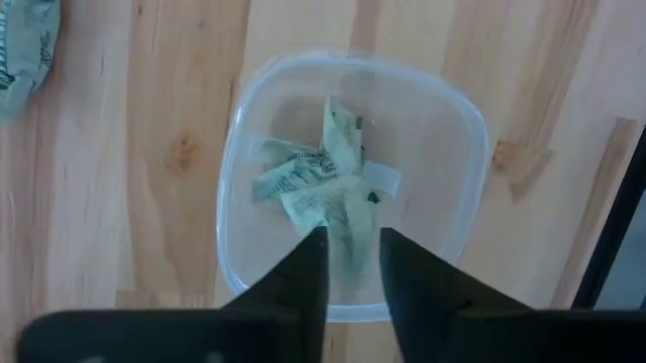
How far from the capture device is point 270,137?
145 mm

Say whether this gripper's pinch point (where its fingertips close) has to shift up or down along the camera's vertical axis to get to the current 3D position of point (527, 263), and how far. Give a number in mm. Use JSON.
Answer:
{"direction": "down", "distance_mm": 30}

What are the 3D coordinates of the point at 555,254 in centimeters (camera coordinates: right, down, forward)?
(14.5, 4.4, 20.4)

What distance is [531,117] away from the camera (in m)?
0.17

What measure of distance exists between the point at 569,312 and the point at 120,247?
162 millimetres

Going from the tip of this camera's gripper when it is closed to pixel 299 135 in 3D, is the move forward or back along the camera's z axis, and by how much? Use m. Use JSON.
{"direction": "forward", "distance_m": 0.038}

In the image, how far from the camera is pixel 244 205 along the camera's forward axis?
0.15 meters

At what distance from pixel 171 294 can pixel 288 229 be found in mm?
64

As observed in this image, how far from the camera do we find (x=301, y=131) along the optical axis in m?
0.15

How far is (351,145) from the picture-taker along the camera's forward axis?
0.423 feet

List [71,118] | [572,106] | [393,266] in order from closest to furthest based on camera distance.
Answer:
[393,266]
[71,118]
[572,106]

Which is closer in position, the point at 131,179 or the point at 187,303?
the point at 131,179

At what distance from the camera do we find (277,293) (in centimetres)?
6.3

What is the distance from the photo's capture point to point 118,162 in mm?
135

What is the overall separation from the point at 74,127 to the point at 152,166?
0.105 feet

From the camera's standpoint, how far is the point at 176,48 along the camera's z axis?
0.13 metres

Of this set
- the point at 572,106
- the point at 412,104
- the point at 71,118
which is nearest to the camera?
the point at 71,118

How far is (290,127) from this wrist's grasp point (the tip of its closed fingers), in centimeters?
6.3

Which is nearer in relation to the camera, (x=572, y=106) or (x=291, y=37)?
(x=291, y=37)

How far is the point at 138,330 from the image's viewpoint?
0.04 metres

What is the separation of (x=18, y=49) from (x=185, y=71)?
53mm

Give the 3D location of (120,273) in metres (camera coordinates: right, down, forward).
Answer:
(-0.094, 0.041, 0.148)

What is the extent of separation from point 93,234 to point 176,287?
43 mm

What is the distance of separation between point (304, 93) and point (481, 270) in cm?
14.7

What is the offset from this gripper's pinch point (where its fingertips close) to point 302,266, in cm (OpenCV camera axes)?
(-1.6, 0.0, -3.4)

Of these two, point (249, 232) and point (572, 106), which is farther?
point (572, 106)

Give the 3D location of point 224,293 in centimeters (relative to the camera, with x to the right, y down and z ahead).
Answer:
(-5.0, 5.4, 16.2)
